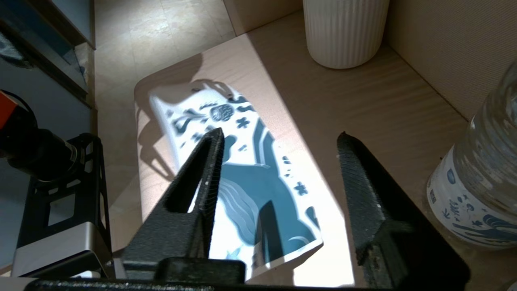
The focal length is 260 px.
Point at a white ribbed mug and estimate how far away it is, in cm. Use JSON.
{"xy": [345, 22], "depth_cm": 27.1}
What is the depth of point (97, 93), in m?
1.854
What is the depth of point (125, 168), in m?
1.417
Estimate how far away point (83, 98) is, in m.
1.660
